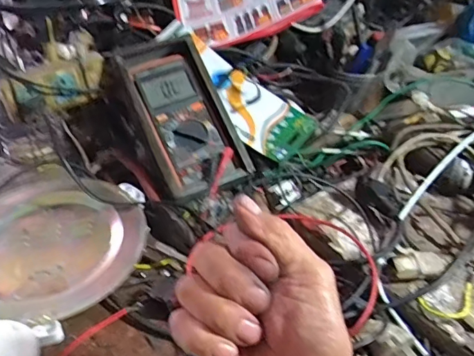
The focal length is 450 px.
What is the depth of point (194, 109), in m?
0.548
